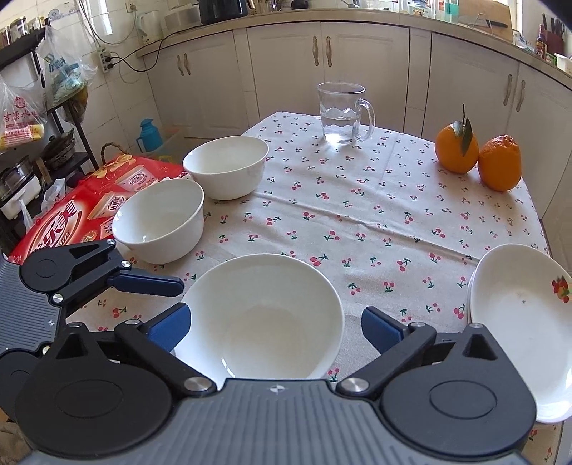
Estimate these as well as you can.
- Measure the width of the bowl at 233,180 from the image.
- 8.8 cm.
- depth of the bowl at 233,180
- 29.6 cm.
